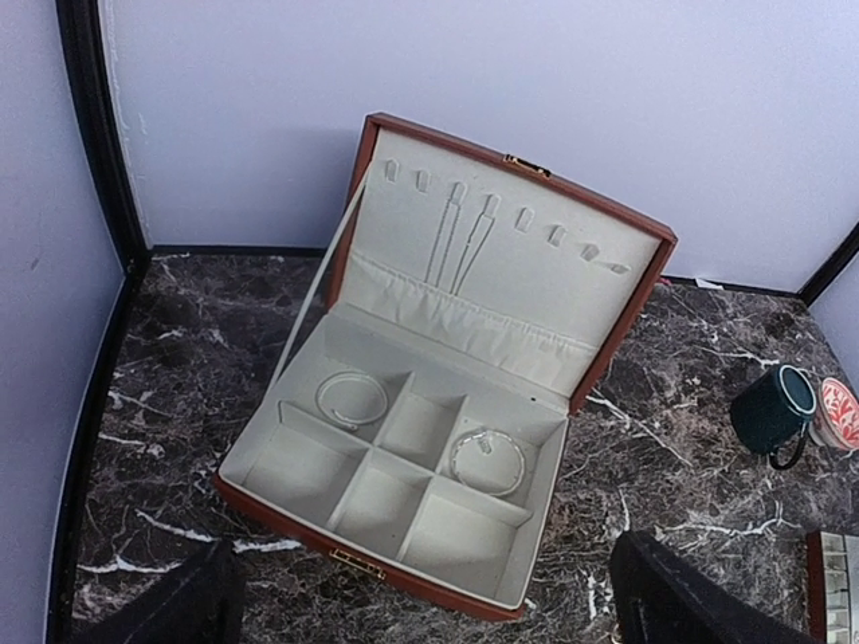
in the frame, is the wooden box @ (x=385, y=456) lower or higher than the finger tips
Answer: Higher
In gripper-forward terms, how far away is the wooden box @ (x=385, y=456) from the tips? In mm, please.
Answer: 209
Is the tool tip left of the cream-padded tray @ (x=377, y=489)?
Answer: No
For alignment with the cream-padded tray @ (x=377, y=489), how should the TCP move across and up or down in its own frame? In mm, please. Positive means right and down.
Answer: (-36, 178)
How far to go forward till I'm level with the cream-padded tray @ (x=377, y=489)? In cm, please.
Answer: 20.7
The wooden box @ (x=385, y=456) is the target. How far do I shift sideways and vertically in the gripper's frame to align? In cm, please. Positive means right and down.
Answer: (-2.8, 14.5)
